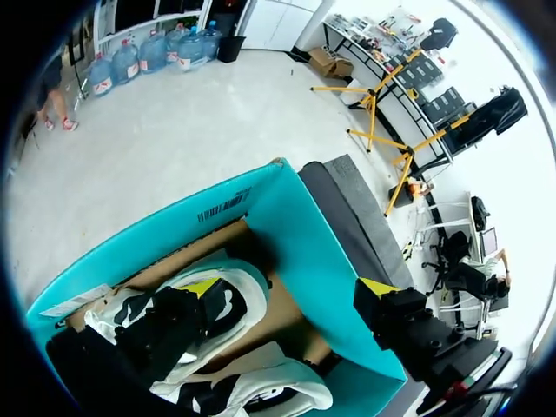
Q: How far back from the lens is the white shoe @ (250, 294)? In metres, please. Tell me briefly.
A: Maybe 0.121 meters.
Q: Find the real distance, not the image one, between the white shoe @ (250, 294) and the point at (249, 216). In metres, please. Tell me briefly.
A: I get 0.117 meters.
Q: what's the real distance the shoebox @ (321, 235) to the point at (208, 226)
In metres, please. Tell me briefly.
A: About 0.108 meters, straight-line.
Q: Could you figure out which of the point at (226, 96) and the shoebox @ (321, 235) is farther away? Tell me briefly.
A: Farther: the point at (226, 96)
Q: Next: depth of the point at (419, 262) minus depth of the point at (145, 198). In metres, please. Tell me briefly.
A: Around 0.830 meters, I think.
